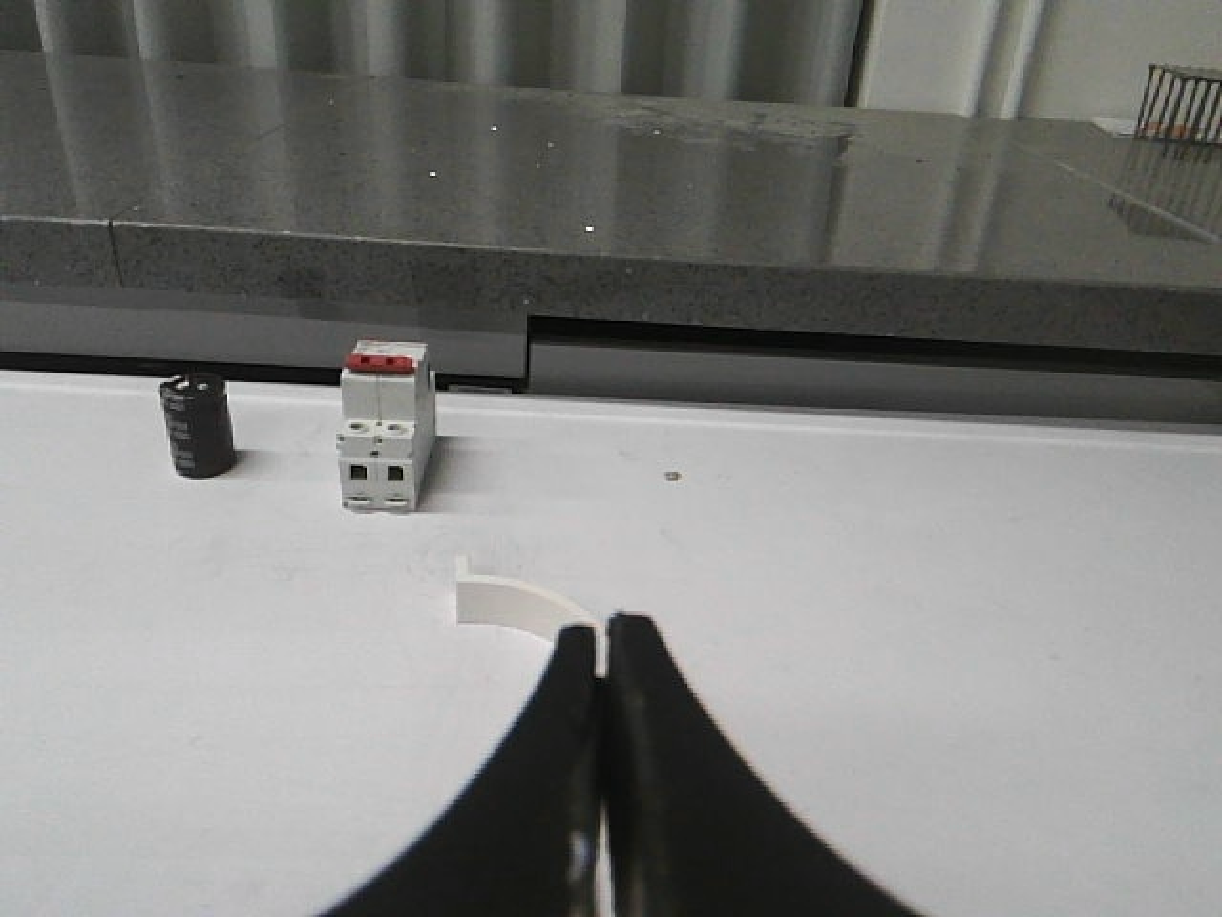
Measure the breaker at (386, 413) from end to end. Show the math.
Real size ≈ 8.2 cm
Edges: (382, 508), (390, 342)
Apparent size = sqrt((390 - 382)^2 + (508 - 342)^2) = 166 px
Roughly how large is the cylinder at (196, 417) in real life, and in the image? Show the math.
Real size ≈ 5.3 cm
Edges: (190, 373), (206, 476)
Apparent size = sqrt((206 - 190)^2 + (476 - 373)^2) = 104 px
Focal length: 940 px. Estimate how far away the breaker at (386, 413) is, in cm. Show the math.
Distance = focal length * real size / apparent size = 940 * 8.2 / 166 = 46.4 cm
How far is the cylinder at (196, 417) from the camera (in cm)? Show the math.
Distance = focal length * real size / apparent size = 940 * 5.3 / 104 = 47.9 cm
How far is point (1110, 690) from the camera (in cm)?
38.9
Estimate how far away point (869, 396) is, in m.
0.603
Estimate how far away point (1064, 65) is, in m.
1.139
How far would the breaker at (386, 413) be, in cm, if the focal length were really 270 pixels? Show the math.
Distance = focal length * real size / apparent size = 270 * 8.2 / 166 = 13.3 cm
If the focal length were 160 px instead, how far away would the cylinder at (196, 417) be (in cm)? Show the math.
Distance = focal length * real size / apparent size = 160 * 5.3 / 104 = 8.2 cm
